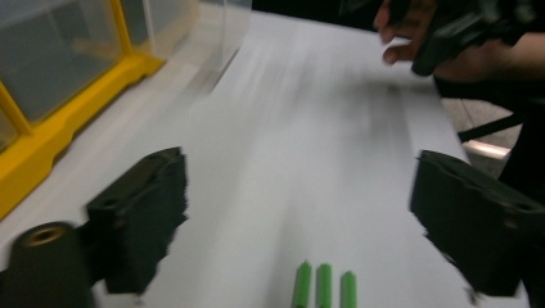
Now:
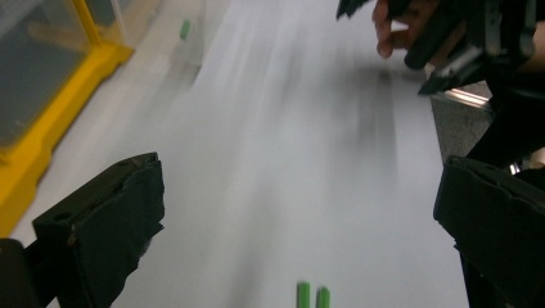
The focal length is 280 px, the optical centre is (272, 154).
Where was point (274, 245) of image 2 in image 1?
[285, 227]
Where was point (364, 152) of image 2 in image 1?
[378, 148]
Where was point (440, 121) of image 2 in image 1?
hidden
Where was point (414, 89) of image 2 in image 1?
[426, 100]
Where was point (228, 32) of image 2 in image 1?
[243, 56]
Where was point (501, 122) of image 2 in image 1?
[526, 139]
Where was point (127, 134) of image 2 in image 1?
[145, 127]
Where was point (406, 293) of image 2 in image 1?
[441, 284]
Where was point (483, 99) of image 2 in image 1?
[507, 147]
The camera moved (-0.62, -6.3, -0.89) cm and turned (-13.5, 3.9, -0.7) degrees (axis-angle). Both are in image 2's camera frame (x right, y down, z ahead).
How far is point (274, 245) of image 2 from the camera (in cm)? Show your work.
Same point in image 1: (285, 227)
Lens distortion: small
Corrected for the turn = (285, 227) rotated by (13.5, -3.9, 0.7) degrees = (265, 159)
Disparity in y = 159 - 245 = -86 px
Pixels from centre = 159 - 154 = 5 px
Depth = (focal length * move down - pixels from centre * move ahead) / disparity = (280 * (-6.3) - 5 * (-0.89)) / (-86) = (-1764 - (-4.45)) / (-86) = -1759.55 / (-86) = 20.5 cm
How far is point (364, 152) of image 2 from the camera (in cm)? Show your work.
Same point in image 1: (378, 148)
Lens distortion: small
Corrected for the turn = (378, 148) rotated by (13.5, -3.9, 0.7) degrees = (360, 83)
Disparity in y = 83 - 152 = -69 px
Pixels from centre = 83 - 154 = -71 px
Depth = (focal length * move down - pixels from centre * move ahead) / disparity = (280 * (-6.3) - (-71) * (-0.89)) / (-69) = (-1764 - 63.19) / (-69) = -1827.19 / (-69) = 26.5 cm
